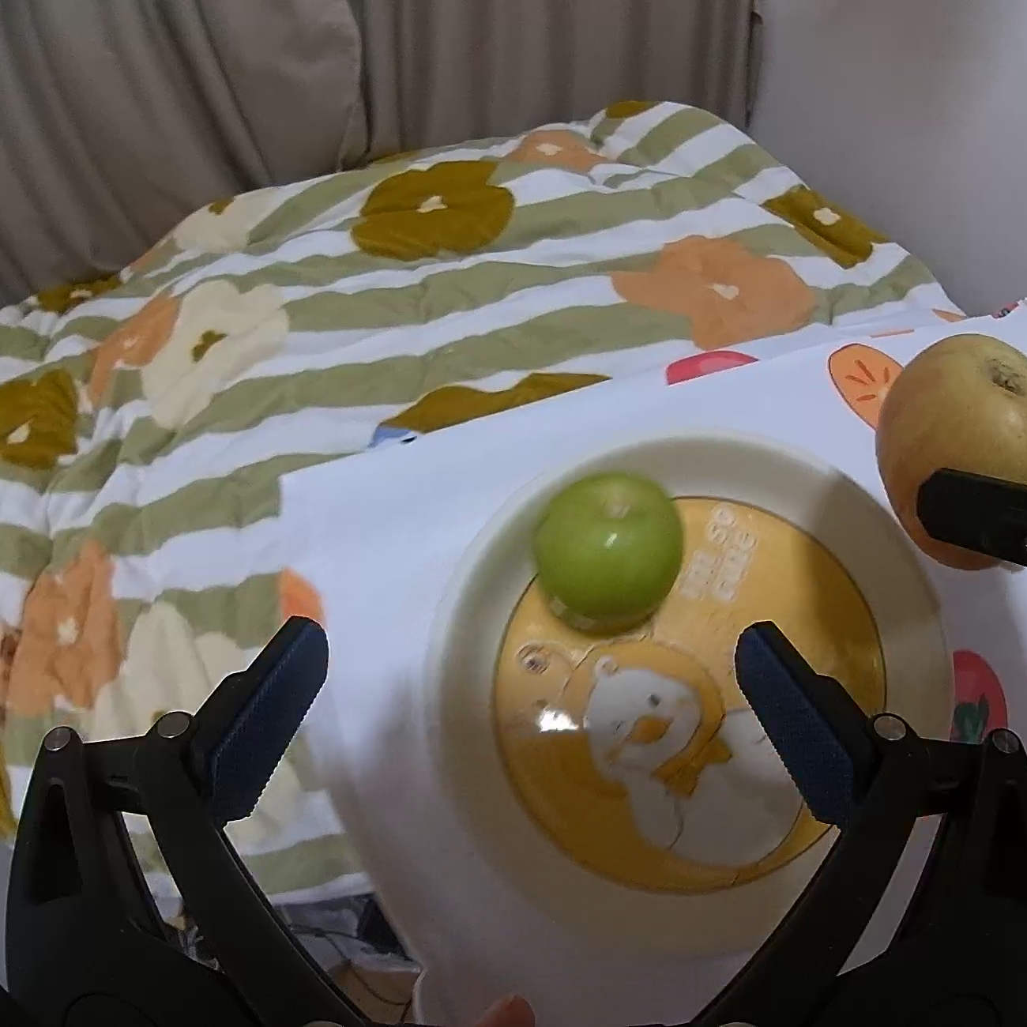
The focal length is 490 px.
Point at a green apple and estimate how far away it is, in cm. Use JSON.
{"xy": [609, 536], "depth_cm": 14.6}
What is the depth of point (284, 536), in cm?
21.4
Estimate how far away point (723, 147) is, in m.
0.753
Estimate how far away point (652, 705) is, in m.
0.160
